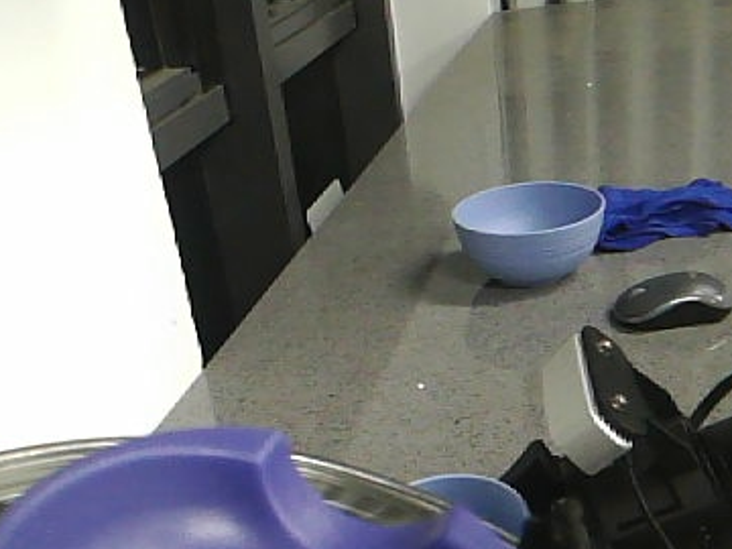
Prompt: Less than 20 cm between the lens and point (188, 495)? Yes or no?
Response: Yes

Prompt: Less than 100 cm between the lens and point (33, 62)? Yes or no?
Response: Yes

Prompt: Less than 98 cm between the lens and point (472, 190)? Yes or no?
Response: No

Prompt: Less than 100 cm between the lens and point (690, 17)? Yes or no?
Response: No

Prompt: Less than 95 cm between the lens and point (360, 238)? Yes or no?
Response: No

